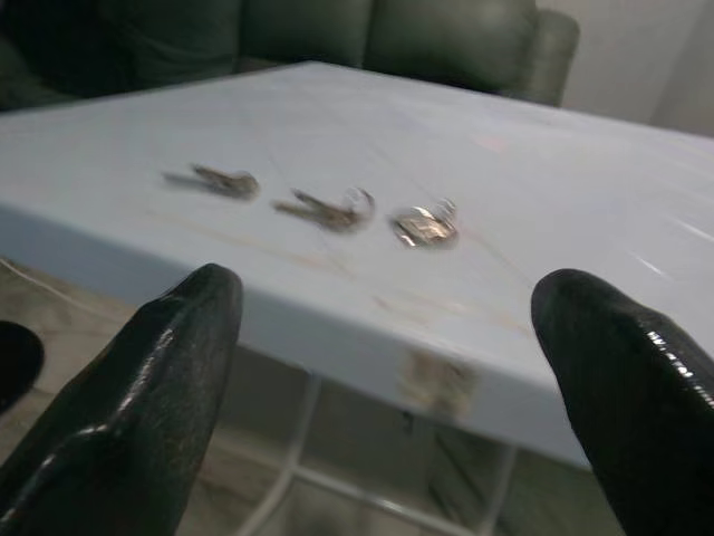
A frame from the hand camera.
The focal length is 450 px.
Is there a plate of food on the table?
No, there is no plate of food on the table.
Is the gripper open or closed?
open
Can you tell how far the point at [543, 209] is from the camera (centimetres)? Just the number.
36.4
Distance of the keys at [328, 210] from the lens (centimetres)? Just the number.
29.4
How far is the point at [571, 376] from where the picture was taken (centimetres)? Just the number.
8.7
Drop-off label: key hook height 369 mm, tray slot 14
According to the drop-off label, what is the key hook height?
369 mm
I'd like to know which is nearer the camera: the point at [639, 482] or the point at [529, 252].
point at [639, 482]
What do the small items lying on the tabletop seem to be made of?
metal
